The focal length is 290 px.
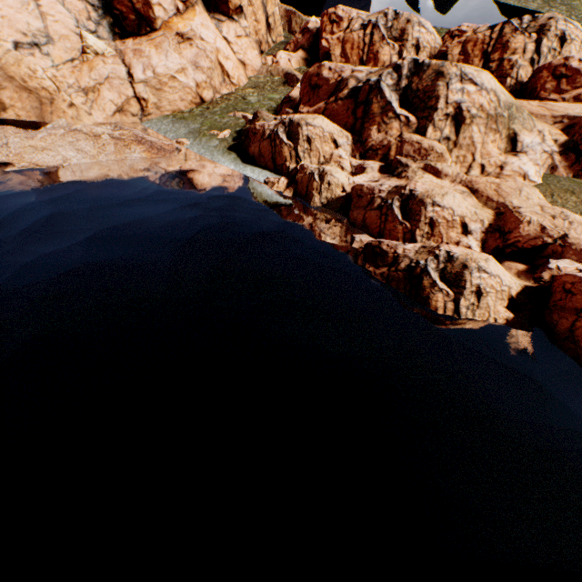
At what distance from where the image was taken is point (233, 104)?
1348 inches

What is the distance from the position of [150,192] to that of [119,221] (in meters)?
4.29

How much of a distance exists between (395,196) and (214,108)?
88.9 feet

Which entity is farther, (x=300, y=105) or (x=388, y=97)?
(x=300, y=105)

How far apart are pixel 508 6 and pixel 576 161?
79.1m

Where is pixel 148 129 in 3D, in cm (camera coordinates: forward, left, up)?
(3105, 1518, 1722)

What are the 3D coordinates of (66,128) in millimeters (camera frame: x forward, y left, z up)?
(20359, 15683, 11357)

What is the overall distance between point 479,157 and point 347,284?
1687 centimetres

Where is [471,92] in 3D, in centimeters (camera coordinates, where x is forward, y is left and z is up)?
(2072, -1285, 1415)

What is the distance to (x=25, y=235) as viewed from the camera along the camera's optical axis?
13.3m

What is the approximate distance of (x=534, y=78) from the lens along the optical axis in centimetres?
3078

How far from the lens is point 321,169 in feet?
68.0

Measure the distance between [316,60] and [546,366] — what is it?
171ft

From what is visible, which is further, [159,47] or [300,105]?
[159,47]

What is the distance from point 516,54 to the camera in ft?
110

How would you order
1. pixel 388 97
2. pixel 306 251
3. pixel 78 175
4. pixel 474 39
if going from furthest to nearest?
pixel 474 39, pixel 388 97, pixel 78 175, pixel 306 251

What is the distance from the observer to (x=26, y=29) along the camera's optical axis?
2962 cm

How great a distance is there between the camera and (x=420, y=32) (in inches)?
1561

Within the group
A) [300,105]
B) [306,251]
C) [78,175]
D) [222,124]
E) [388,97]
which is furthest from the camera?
[222,124]

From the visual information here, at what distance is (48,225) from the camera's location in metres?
14.1

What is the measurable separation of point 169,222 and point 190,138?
17359mm

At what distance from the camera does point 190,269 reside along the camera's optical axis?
1302 centimetres

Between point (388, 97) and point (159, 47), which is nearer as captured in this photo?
point (388, 97)
